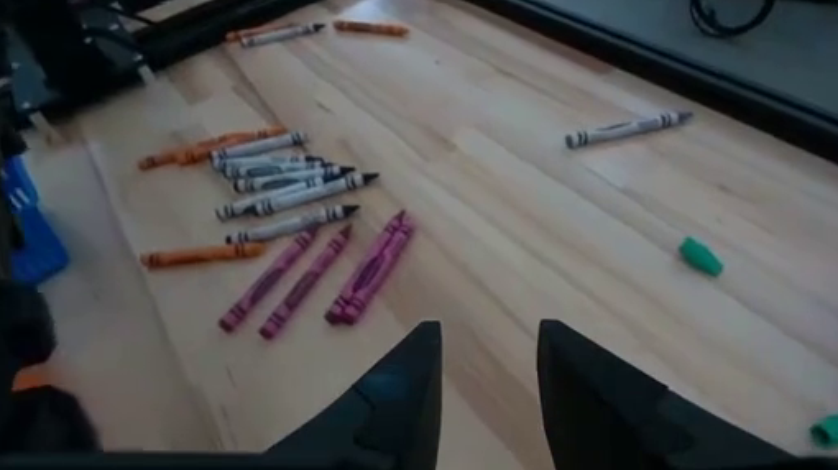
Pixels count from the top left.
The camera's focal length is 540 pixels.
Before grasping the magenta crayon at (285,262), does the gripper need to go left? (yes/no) yes
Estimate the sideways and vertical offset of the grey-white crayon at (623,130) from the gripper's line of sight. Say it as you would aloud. twelve centimetres to the right, zero centimetres up
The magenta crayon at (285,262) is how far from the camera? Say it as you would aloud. thirty-four centimetres
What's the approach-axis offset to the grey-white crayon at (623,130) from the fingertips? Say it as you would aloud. twenty-nine centimetres
